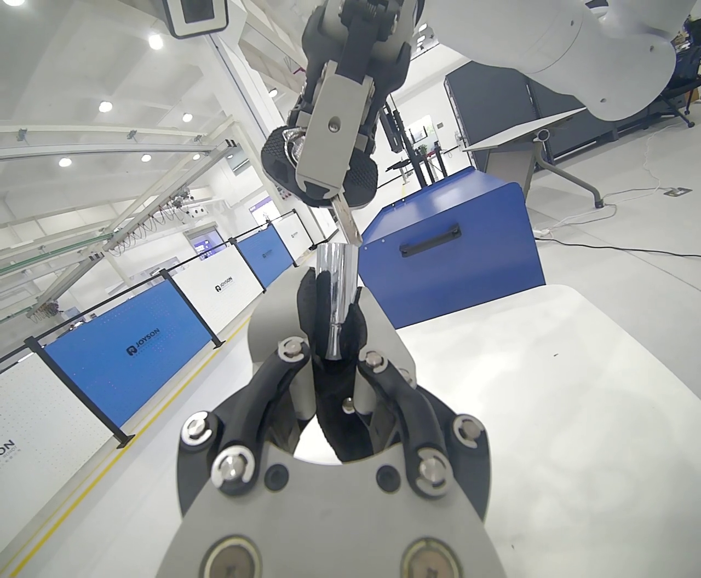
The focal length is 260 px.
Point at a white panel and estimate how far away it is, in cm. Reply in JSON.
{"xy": [214, 303], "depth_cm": 368.8}
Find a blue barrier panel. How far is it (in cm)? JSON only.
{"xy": [110, 379], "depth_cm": 237.6}
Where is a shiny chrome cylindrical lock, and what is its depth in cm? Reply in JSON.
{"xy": [334, 296], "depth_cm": 11.8}
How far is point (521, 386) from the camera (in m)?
0.368
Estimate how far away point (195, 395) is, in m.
2.462
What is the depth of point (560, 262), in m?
1.550
